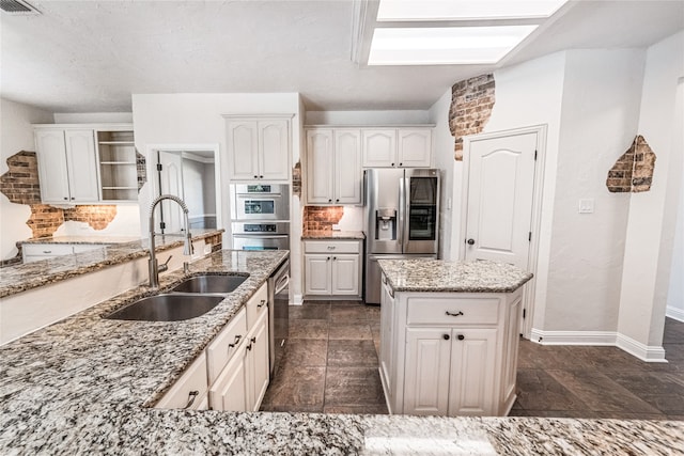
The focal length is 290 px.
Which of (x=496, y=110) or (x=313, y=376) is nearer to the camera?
(x=313, y=376)

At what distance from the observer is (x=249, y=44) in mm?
2404

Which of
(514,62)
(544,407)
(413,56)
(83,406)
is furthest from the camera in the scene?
(514,62)

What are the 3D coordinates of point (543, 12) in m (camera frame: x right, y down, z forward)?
(1.20, -1.28, 1.70)

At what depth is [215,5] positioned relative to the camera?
1.91 metres

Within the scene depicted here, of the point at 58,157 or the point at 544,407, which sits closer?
the point at 544,407

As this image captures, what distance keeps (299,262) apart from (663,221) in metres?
3.52

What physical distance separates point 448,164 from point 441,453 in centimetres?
342

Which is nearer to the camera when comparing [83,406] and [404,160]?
[83,406]

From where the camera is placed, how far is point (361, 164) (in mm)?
3982

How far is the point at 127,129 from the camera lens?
13.0 feet

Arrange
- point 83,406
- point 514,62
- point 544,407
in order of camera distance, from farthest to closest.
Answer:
point 514,62
point 544,407
point 83,406

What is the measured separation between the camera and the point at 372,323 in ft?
10.5

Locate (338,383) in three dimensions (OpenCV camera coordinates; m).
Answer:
(-0.03, 1.17, 2.14)

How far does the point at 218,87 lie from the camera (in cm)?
332

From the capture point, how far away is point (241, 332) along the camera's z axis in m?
1.43

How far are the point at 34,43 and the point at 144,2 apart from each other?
134cm

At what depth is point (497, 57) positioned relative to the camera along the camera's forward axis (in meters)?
2.37

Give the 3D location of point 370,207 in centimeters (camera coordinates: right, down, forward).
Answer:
(36, -26, 363)

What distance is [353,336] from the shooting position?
2873 mm

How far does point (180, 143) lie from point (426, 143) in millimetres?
3233

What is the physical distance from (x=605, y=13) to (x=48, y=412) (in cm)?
338

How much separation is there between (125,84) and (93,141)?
126 cm
